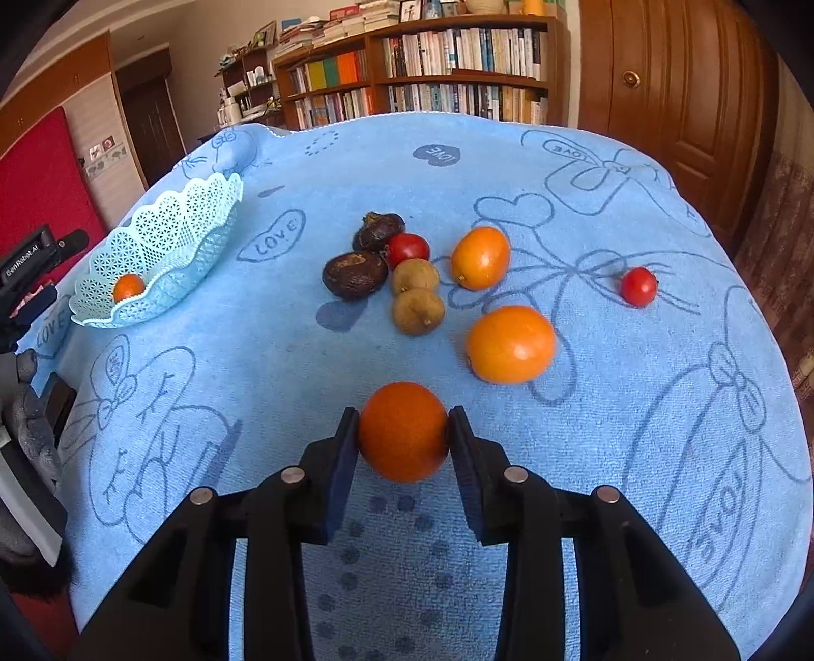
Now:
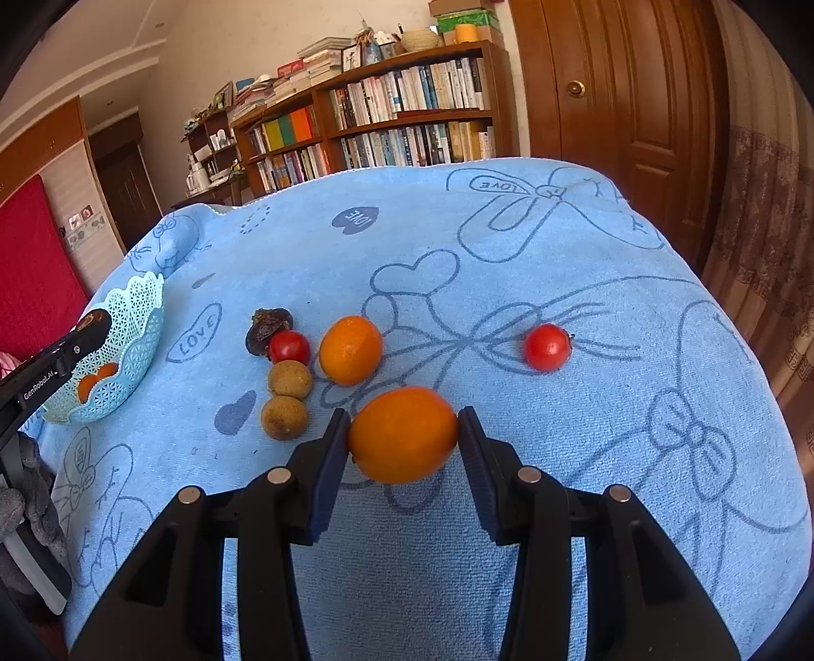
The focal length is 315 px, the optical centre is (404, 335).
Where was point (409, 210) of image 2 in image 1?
[491, 155]
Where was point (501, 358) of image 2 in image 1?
[603, 289]
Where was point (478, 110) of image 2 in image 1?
[534, 80]
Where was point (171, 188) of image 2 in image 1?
[198, 123]
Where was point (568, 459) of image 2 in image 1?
[661, 375]
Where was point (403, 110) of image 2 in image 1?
[458, 67]
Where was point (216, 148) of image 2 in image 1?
[253, 84]
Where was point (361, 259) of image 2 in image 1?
[458, 188]
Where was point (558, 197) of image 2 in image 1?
[624, 173]
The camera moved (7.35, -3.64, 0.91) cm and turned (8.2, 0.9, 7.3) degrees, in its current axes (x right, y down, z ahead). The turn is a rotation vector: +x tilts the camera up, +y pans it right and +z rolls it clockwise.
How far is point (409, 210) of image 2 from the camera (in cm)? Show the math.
Same point in image 1: (491, 155)
Lens distortion: too large to triangulate
Depth ≈ 36.7 cm
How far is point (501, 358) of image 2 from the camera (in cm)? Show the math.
Same point in image 1: (603, 289)
Lens distortion: too large to triangulate
Depth ≈ 18.2 cm
